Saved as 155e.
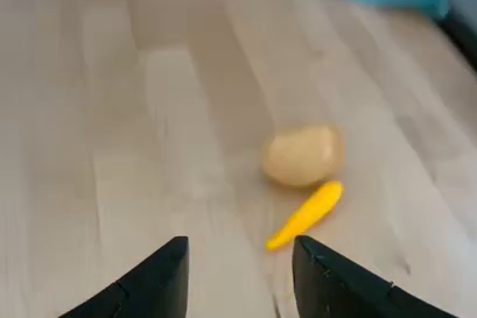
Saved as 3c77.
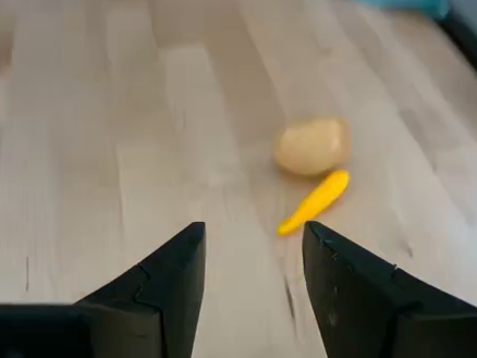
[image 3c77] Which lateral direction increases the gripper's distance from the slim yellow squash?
left
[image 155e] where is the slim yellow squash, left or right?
right
